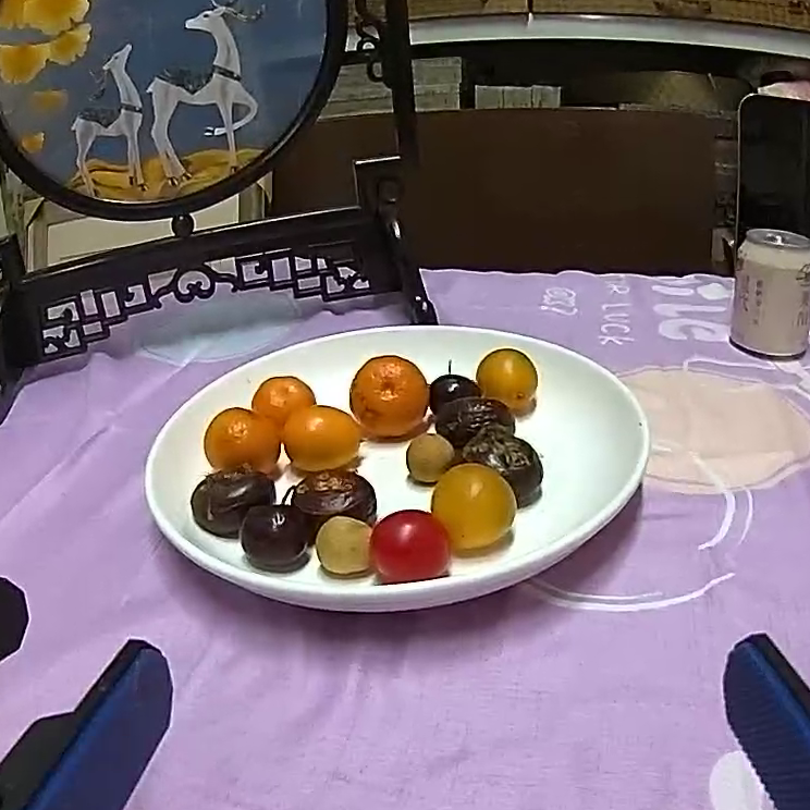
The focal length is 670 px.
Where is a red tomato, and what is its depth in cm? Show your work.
Pixel: (409, 547)
Edge pixels: (369, 551), (449, 540)
Apparent span = √((449 - 369)² + (551 - 540)²) = 81 px
True span ≈ 3.2 cm
Depth = focal length × true span / apparent span = 670 × 3.2 / 81 = 26.5 cm
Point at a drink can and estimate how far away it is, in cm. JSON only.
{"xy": [778, 266], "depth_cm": 43.7}
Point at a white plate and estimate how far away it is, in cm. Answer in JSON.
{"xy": [585, 424], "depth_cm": 36.8}
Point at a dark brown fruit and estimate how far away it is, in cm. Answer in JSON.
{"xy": [277, 531], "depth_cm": 27.9}
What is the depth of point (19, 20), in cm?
35.8
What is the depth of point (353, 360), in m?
0.438
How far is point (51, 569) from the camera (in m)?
0.298
